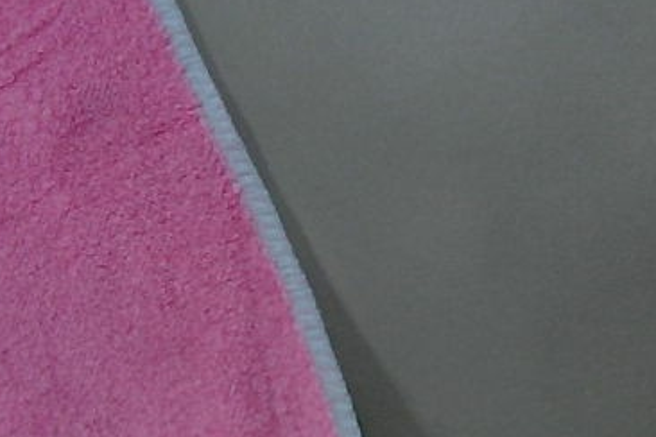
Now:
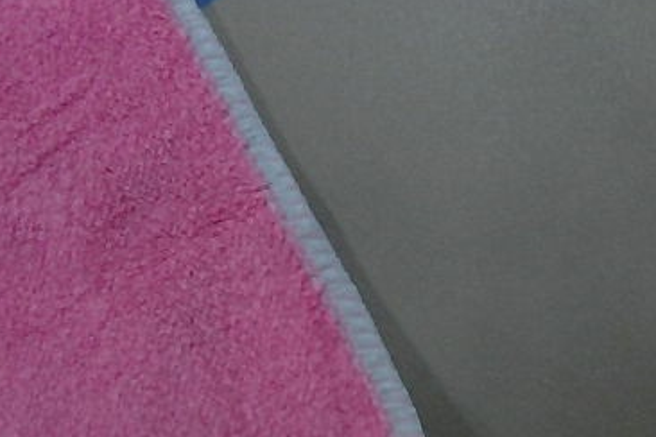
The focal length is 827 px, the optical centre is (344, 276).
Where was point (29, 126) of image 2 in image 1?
[7, 46]
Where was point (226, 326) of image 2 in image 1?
[163, 219]
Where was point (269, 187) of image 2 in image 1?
[201, 106]
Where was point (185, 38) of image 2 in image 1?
out of view
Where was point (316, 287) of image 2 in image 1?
[235, 190]
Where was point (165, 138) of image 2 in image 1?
[118, 62]
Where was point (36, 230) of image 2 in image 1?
[12, 134]
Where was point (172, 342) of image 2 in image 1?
[120, 231]
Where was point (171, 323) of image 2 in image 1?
[119, 215]
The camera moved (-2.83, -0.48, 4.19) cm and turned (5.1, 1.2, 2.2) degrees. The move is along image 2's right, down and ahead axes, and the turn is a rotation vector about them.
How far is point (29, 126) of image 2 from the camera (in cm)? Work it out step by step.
Same point in image 1: (7, 46)
Lens distortion: small
Without the rotation = (7, 46) rotated by (-5.1, -1.2, -2.2) degrees = (-14, 135)
Disparity in x = -14 - 29 = -43 px
Pixels from centre = -14 - 344 = -358 px
Depth = (focal length * move right - pixels from centre * move ahead) / disparity = (827 * (-2.83) - (-358) * 4.19) / (-43) = (-2340.41 - (-1500.02)) / (-43) = -840.39 / (-43) = 19.5 cm
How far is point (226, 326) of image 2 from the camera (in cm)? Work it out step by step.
Same point in image 1: (163, 219)
Lens distortion: small
Without the rotation = (163, 219) rotated by (-5.1, -1.2, -2.2) degrees = (144, 300)
Disparity in x = 144 - 226 = -82 px
Pixels from centre = 144 - 344 = -200 px
Depth = (focal length * move right - pixels from centre * move ahead) / disparity = (827 * (-2.83) - (-200) * 4.19) / (-82) = (-2340.41 - (-838)) / (-82) = -1502.41 / (-82) = 18.3 cm
